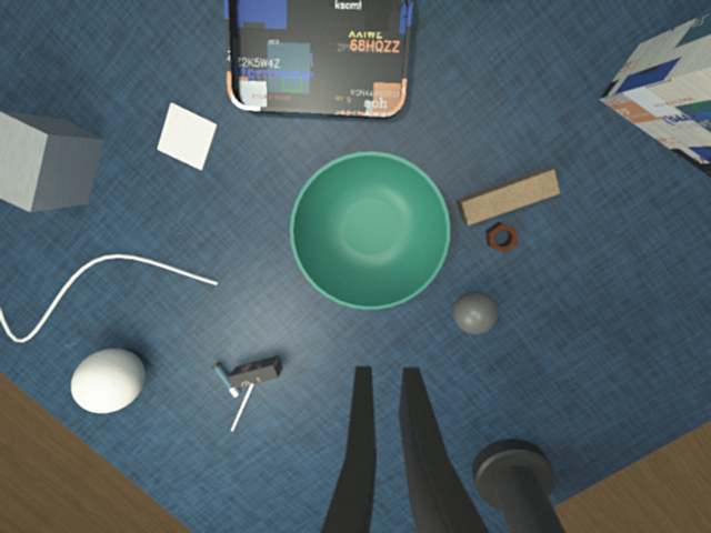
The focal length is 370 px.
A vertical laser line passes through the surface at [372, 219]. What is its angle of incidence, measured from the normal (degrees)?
0

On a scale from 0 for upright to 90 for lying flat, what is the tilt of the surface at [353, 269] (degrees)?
50

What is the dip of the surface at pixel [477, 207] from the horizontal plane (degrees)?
0

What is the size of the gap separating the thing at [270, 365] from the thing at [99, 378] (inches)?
4

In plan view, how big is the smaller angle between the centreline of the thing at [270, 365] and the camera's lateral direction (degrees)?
18

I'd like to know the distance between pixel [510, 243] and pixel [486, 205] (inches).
2

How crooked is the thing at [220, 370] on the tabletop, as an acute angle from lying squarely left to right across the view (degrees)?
60

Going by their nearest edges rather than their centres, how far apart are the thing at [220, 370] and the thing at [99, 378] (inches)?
3

